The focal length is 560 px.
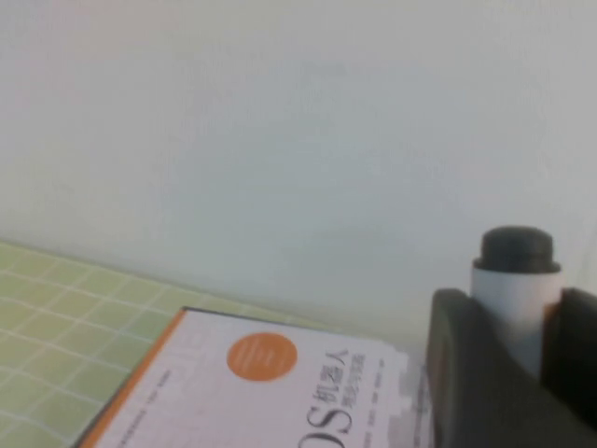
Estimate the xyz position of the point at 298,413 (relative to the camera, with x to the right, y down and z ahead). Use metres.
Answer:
(0.004, 0.119, 0.368)

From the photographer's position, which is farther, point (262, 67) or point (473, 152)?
point (262, 67)

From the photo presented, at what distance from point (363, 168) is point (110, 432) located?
10.65 inches

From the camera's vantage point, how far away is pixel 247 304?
57.7 cm

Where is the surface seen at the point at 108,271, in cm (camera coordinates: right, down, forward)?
(-20.9, 4.7, 64.6)

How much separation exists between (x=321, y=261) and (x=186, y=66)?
0.212 meters

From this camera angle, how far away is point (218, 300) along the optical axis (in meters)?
0.586

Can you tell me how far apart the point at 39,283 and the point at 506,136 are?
1.653ft

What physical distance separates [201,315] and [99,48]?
10.33 inches

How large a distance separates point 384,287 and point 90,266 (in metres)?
0.349

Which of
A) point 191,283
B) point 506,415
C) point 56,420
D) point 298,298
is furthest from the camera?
point 191,283

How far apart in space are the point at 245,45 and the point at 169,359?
0.253m

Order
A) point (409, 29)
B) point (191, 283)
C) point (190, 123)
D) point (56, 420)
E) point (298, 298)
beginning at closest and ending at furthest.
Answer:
point (409, 29) < point (56, 420) < point (190, 123) < point (298, 298) < point (191, 283)

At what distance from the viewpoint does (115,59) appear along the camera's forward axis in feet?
1.690

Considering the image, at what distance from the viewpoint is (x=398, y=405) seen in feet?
1.212

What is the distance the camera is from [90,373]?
49.5 centimetres

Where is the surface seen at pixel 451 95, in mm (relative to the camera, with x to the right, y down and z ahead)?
(115, -97, 407)

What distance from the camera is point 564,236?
0.422 m

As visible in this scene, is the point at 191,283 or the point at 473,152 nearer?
the point at 473,152

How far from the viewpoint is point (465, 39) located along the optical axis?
1.265 ft

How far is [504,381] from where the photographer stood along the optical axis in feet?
0.258

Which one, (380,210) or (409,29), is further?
(380,210)

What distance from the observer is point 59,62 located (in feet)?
1.784
